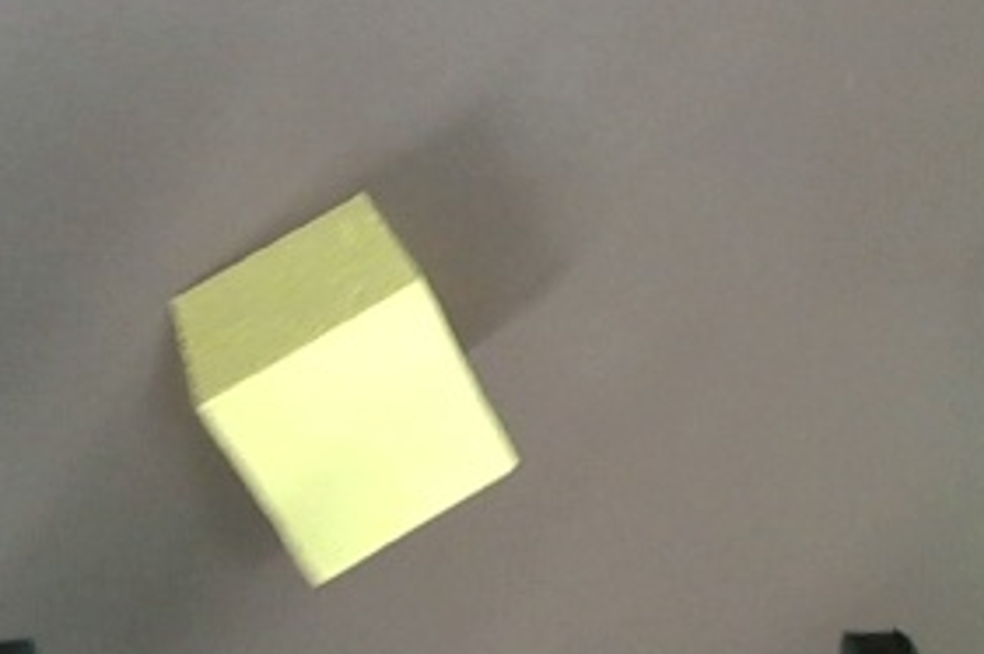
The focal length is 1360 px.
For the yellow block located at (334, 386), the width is 6 centimeters.
